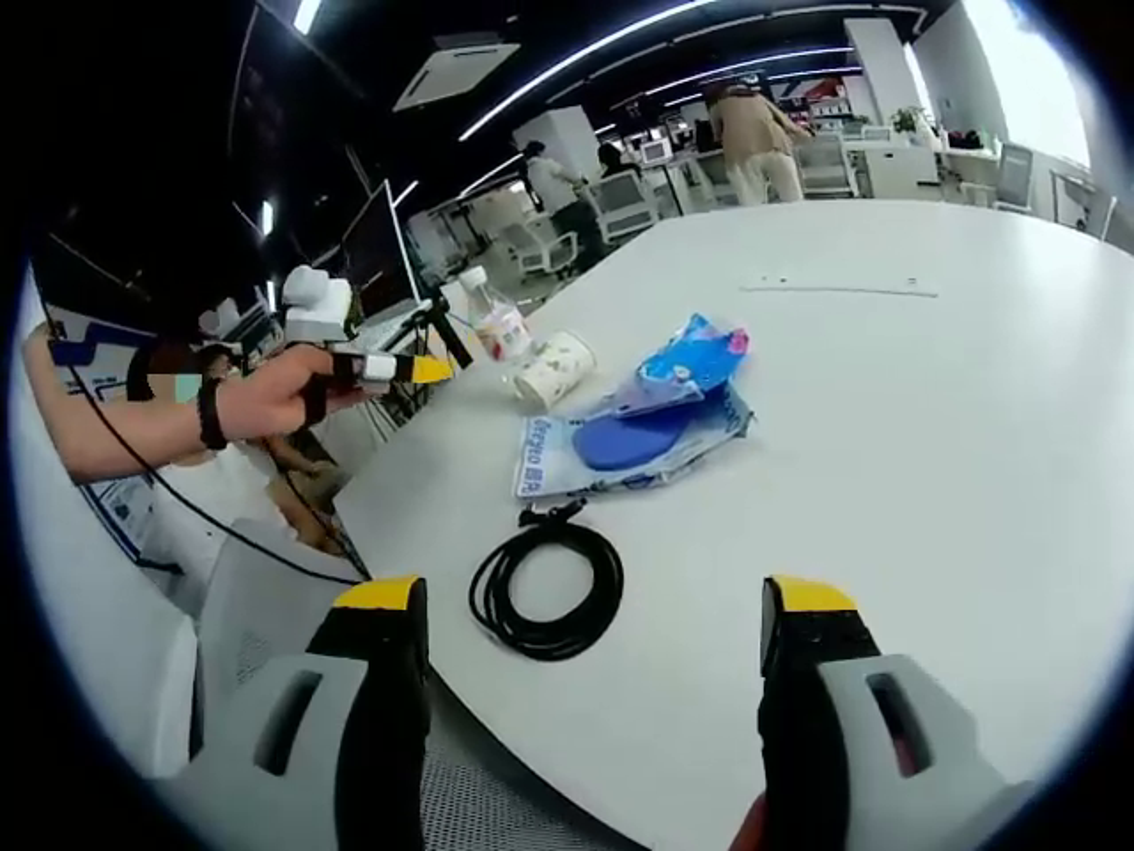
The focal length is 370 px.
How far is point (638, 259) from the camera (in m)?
0.80
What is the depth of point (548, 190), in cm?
332.0
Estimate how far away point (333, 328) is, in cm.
28.6
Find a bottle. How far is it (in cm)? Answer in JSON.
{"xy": [498, 323], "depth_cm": 41.8}
